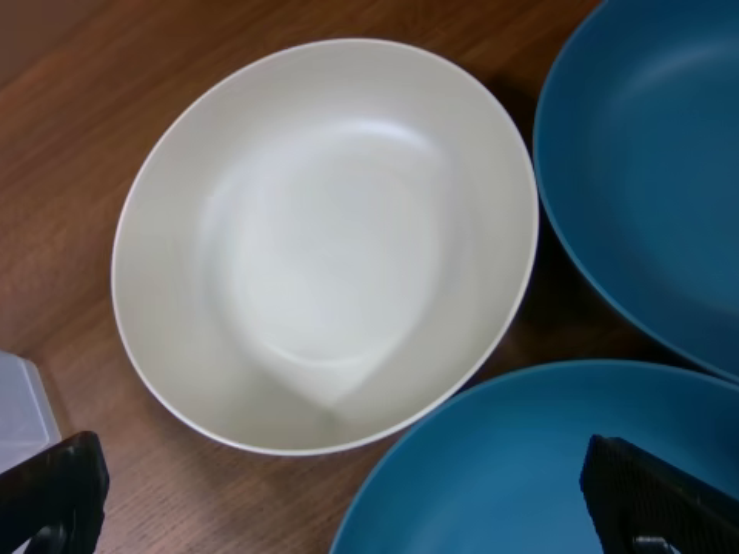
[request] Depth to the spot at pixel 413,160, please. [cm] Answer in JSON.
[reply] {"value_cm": 27.6}
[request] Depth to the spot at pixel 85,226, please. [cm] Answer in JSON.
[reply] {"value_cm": 32.2}
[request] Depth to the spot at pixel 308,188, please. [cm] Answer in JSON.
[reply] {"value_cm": 28.8}
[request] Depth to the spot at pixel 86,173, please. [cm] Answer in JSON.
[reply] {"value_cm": 33.8}
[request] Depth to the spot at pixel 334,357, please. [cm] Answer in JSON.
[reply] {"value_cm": 25.2}
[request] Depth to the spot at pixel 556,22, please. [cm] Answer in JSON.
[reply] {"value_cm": 28.8}
